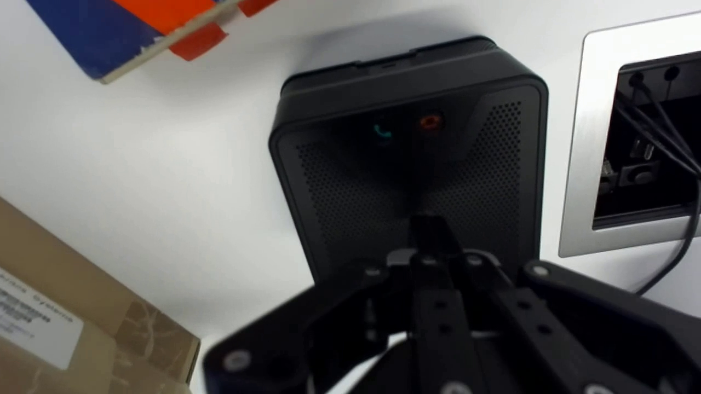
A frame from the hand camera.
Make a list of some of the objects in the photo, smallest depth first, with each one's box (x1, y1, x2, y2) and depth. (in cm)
blue and orange box: [27, 0, 276, 83]; 16.2 cm
brown cardboard box: [0, 199, 199, 394]; 26.2 cm

